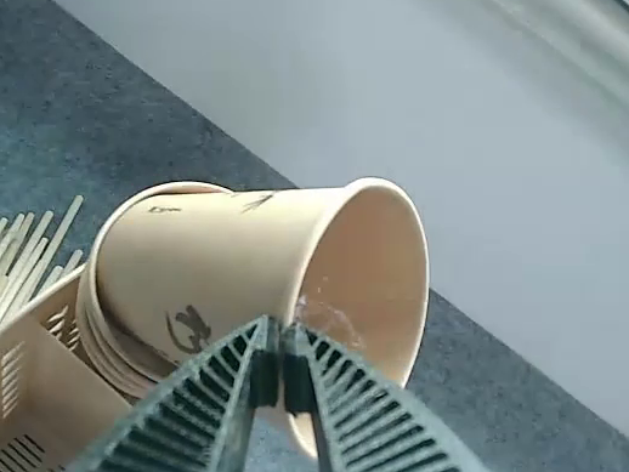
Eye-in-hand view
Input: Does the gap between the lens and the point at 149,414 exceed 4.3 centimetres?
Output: yes
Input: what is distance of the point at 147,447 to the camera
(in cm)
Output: 8.7 centimetres
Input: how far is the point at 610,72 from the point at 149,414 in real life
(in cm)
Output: 29.5 centimetres
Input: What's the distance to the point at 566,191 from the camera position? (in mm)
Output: 369 millimetres
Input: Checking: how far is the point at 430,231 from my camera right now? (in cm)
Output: 44.9 centimetres
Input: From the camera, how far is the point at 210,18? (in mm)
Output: 416 millimetres
